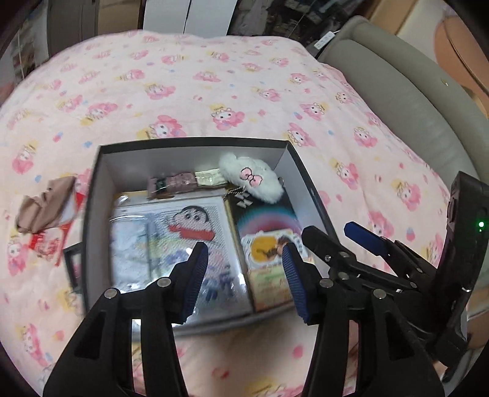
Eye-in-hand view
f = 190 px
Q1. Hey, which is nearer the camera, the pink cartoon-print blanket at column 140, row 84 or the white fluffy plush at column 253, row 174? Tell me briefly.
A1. The white fluffy plush is nearer.

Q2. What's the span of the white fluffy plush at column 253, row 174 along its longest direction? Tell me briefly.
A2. My estimate is 10.8 centimeters.

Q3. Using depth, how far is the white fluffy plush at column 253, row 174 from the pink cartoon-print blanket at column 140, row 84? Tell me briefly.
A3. Close to 43.7 centimeters.

